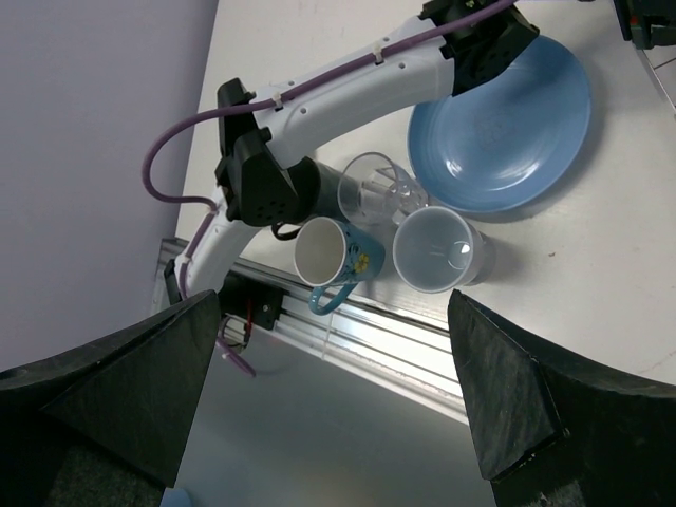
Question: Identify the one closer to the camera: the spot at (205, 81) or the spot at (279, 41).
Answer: The spot at (279, 41).

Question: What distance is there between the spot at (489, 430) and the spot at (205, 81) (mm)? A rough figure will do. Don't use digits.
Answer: Nine hundred sixteen millimetres.

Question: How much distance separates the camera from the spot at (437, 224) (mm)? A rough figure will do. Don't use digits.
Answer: Four hundred thirty-two millimetres.

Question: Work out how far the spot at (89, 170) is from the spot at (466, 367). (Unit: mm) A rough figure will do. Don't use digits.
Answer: Eight hundred forty-four millimetres.

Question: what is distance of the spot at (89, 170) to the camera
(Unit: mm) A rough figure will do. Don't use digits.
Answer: Seven hundred sixty-six millimetres.

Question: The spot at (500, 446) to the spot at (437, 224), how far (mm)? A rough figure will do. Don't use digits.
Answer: Three hundred forty-eight millimetres.

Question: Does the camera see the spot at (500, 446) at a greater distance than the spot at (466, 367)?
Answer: No.

